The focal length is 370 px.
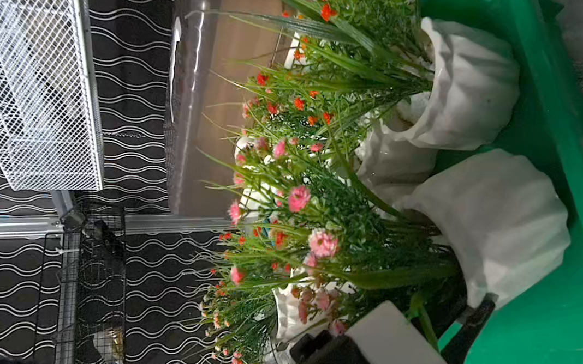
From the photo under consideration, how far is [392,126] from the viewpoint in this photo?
0.286m

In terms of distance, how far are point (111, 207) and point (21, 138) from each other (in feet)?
1.482

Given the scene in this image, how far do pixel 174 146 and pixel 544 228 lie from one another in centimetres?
40.8

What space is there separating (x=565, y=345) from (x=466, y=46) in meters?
0.205

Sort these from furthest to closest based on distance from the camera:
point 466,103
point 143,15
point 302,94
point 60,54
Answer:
point 143,15, point 60,54, point 302,94, point 466,103

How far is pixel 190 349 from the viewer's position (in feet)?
3.055

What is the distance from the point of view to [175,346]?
93.1 centimetres

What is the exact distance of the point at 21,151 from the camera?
1.820 ft

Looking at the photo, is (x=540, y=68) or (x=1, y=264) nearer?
(x=540, y=68)

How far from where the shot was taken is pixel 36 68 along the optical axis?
1.478 ft

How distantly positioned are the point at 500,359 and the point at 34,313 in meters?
1.006

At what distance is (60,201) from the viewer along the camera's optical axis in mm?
881

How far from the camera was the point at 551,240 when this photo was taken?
0.194m

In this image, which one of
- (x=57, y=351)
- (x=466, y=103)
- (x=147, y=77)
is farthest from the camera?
(x=57, y=351)

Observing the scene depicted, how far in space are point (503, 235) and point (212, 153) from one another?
361 millimetres

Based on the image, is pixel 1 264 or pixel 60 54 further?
pixel 1 264

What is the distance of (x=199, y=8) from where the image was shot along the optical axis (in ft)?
1.130

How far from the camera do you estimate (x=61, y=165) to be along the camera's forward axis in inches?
23.18

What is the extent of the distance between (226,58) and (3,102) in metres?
0.288

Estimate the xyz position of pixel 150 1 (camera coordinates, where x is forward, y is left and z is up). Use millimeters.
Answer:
(555, 181, 224)

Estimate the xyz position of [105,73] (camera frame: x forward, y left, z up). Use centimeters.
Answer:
(65.7, 28.1, 15.6)

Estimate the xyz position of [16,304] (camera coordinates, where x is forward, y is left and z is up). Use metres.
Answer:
(0.944, 0.600, -0.263)
